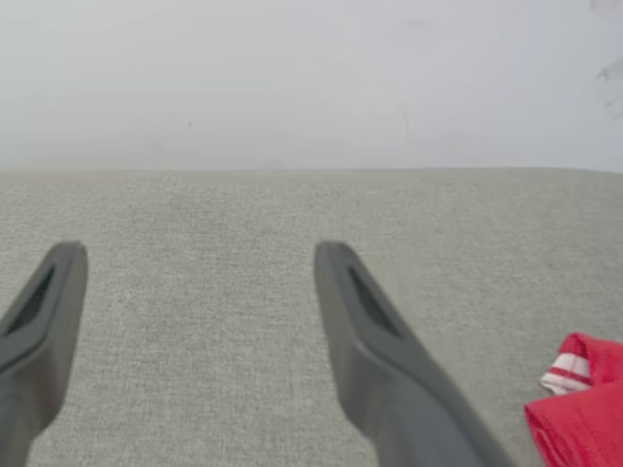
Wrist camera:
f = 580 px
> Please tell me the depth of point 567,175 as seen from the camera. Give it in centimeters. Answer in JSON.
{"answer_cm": 51}
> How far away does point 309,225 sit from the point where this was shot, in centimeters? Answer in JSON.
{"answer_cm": 40}
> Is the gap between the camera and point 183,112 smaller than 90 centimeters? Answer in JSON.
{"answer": true}
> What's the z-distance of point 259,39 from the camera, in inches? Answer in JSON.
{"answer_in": 23}
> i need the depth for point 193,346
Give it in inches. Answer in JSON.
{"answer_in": 12}
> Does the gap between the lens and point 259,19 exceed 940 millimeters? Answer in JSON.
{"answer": false}
